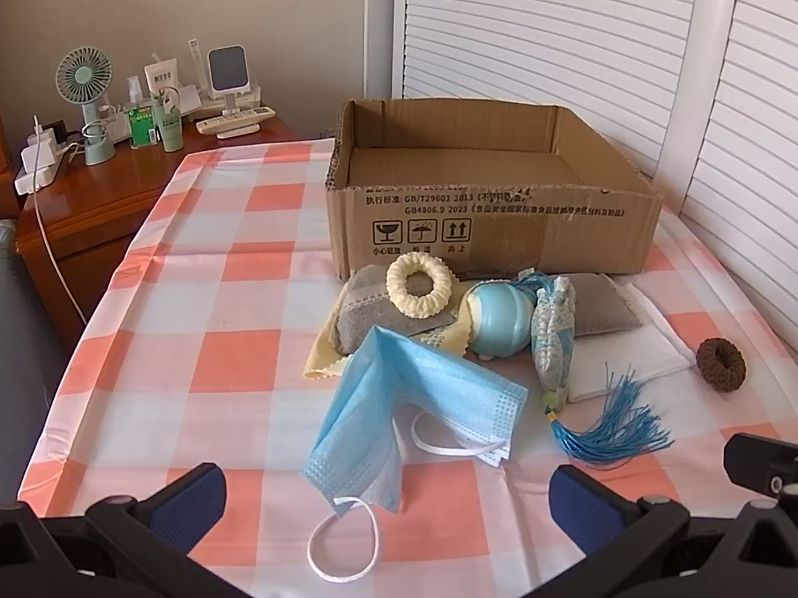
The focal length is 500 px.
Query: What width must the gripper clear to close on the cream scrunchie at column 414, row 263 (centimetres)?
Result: 4.2 centimetres.
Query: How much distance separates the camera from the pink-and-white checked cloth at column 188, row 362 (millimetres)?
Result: 315 millimetres.
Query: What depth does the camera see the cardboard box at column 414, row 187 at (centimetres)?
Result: 31.9 centimetres.
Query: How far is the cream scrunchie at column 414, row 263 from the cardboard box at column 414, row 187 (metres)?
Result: 0.051 metres.
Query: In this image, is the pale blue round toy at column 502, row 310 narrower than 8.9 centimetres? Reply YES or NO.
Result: YES.
